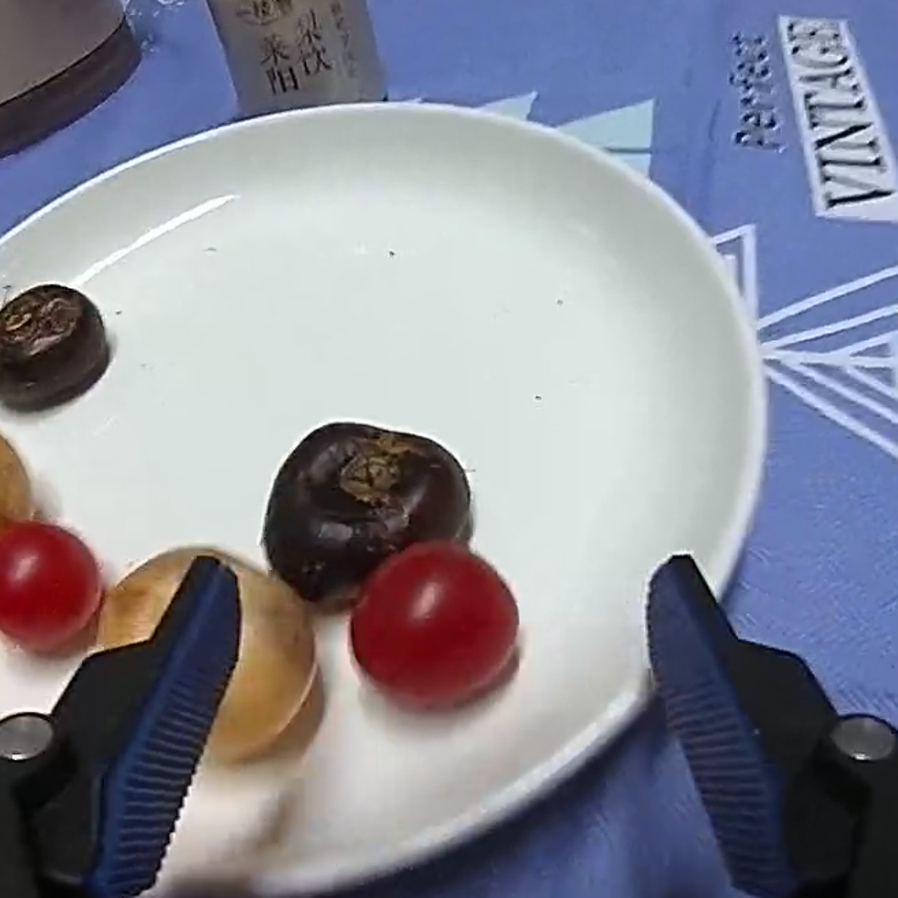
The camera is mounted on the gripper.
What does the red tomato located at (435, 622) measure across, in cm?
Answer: 3.1 cm
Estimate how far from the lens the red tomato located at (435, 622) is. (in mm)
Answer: 151 mm
